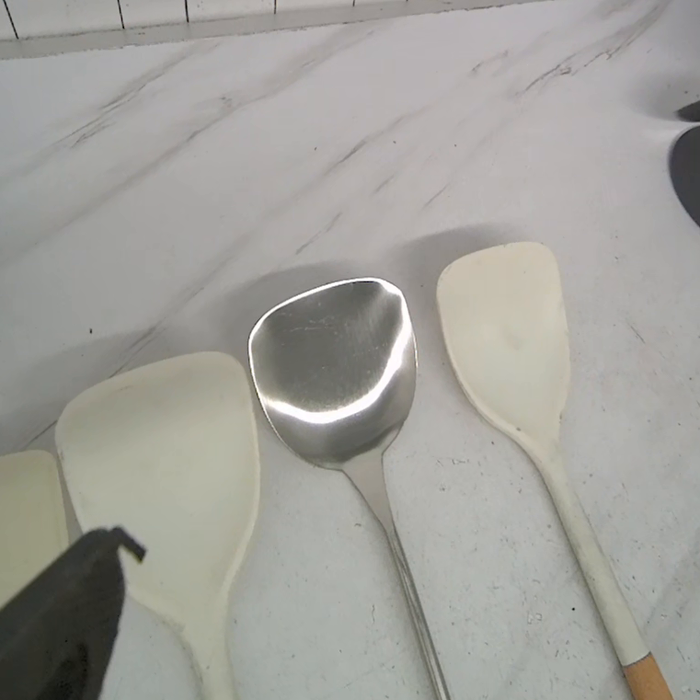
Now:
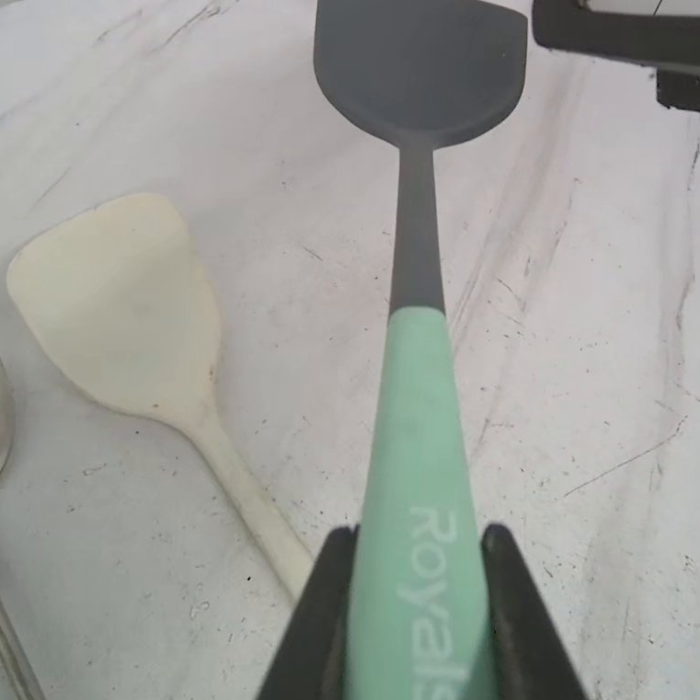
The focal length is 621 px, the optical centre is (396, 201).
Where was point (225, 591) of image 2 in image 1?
[555, 611]
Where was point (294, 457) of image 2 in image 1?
[615, 518]
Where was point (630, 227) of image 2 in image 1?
out of view
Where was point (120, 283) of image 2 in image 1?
[504, 313]
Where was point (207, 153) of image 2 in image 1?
[557, 209]
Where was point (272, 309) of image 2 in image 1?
[604, 376]
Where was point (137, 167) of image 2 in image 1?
[501, 203]
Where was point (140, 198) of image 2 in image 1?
[534, 247]
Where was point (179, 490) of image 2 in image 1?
[523, 508]
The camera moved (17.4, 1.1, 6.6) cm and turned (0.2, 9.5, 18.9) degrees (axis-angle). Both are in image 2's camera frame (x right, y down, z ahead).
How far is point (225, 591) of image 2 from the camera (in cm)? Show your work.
Same point in image 1: (555, 611)
Lens distortion: small, but non-square pixels can throw off triangulation
Estimated depth: about 28.9 cm
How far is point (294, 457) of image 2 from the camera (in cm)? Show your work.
Same point in image 1: (615, 518)
Lens distortion: small, but non-square pixels can throw off triangulation
Estimated depth: about 32.7 cm
